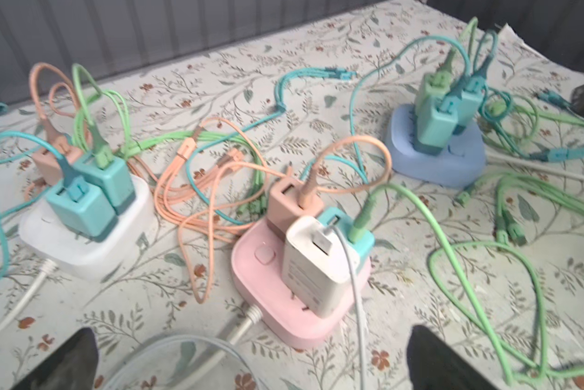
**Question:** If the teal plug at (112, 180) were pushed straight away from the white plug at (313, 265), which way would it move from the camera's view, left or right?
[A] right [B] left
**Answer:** B

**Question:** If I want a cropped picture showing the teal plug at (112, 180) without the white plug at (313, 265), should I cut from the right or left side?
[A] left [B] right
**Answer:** B

